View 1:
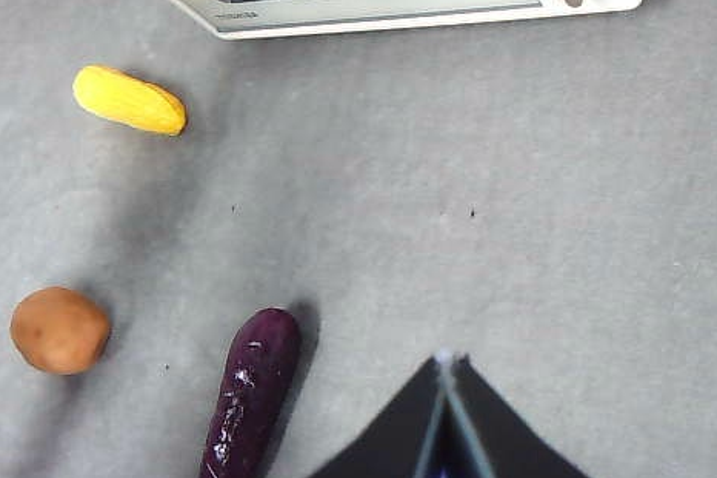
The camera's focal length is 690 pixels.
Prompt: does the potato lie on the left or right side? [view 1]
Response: Left

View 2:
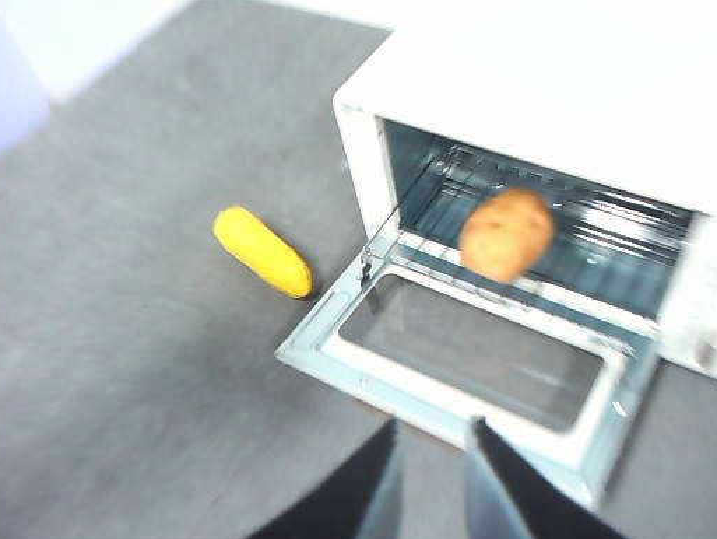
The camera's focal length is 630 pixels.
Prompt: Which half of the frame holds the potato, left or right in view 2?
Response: Right

